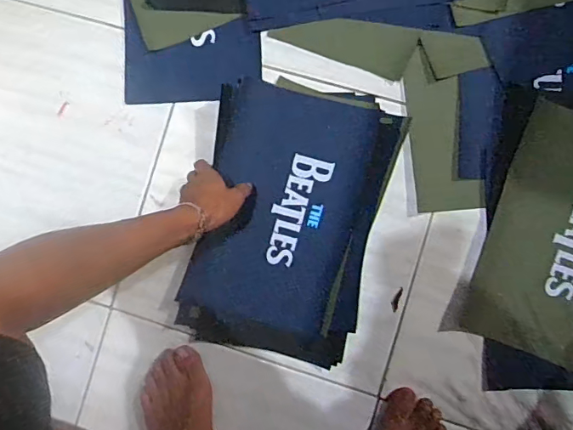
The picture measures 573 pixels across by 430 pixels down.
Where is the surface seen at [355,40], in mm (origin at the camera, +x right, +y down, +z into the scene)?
(100, -251, 686)

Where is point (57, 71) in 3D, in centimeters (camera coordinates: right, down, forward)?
(-35.2, -22.0, 73.3)

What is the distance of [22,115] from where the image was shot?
0.732 m

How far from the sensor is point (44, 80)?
0.736 meters

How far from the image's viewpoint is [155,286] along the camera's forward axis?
0.697 m

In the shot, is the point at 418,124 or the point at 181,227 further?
the point at 418,124

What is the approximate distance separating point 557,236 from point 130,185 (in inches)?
23.82

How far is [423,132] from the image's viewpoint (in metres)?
0.692

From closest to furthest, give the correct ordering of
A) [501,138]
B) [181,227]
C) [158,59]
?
1. [181,227]
2. [501,138]
3. [158,59]

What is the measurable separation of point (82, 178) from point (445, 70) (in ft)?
1.789

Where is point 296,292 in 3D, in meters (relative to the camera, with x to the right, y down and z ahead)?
(0.014, 0.109, 0.666)

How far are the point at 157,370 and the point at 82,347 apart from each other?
12.4 cm

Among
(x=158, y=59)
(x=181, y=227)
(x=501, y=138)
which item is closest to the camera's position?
(x=181, y=227)

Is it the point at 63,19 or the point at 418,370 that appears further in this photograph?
the point at 63,19

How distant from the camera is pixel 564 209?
642mm

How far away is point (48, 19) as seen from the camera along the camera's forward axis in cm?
74.3

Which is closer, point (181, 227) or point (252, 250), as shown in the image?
point (181, 227)

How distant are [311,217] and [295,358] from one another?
0.198 meters

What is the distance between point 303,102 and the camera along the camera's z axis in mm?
674

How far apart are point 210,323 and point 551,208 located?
494 millimetres

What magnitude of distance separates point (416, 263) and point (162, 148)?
40.2cm

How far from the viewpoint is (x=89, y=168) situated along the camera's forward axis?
712 millimetres

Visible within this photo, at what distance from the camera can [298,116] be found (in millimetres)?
671
